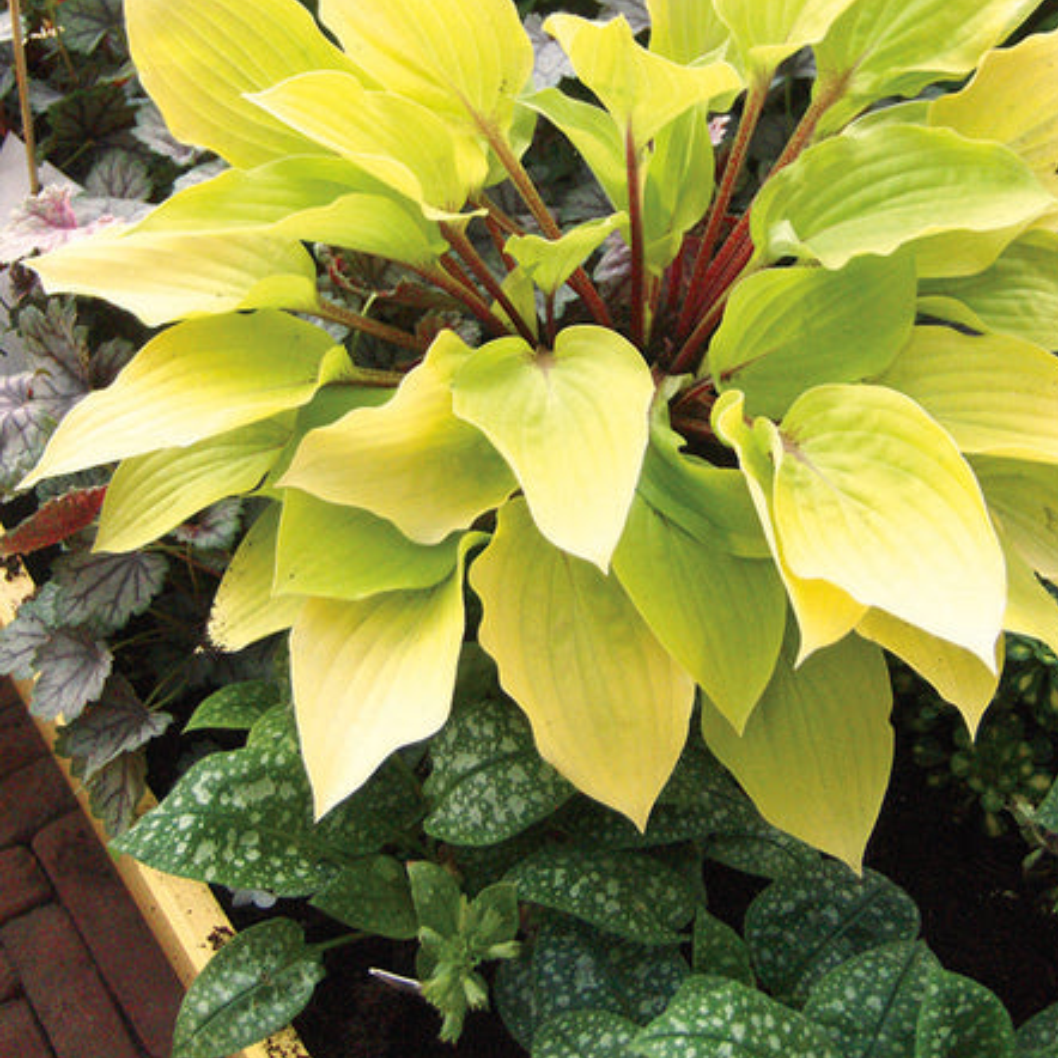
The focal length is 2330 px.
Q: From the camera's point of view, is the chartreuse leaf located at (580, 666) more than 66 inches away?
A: No.
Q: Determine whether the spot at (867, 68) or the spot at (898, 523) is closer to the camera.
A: spot at (898, 523)
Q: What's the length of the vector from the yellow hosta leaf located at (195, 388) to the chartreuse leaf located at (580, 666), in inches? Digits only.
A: 8.1
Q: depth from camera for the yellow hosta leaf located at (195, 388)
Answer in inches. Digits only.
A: 39.8
